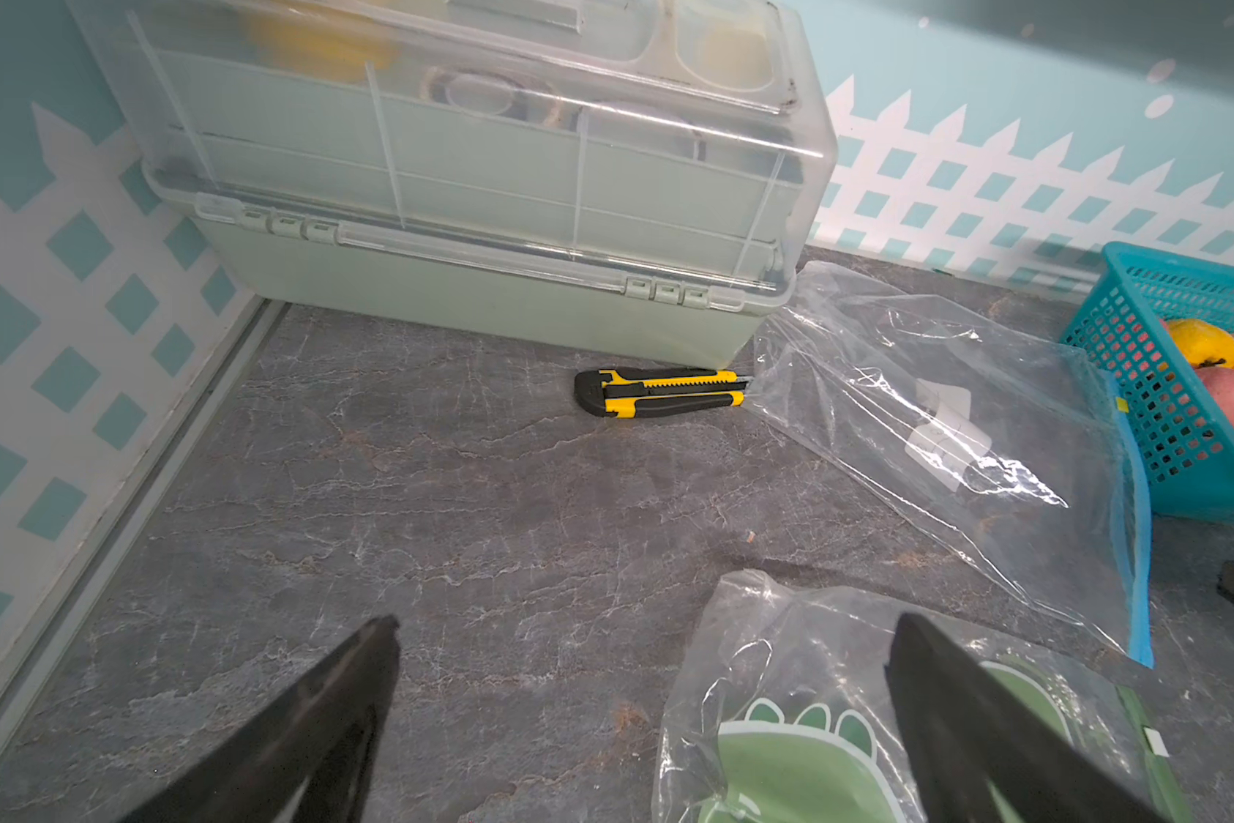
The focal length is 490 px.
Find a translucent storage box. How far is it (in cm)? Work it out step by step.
Position in the image: (465, 173)
Edge pixels: (100, 70), (826, 187)
Apparent size = √((826 - 100)² + (187 - 70)²) = 735 px
Real size ≈ 39.3 cm
Depth = focal length · real size / apparent size = 490 · 39.3 / 735 = 26.2 cm
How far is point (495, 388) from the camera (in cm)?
39.2
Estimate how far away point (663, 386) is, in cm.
40.7
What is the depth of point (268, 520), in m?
0.312
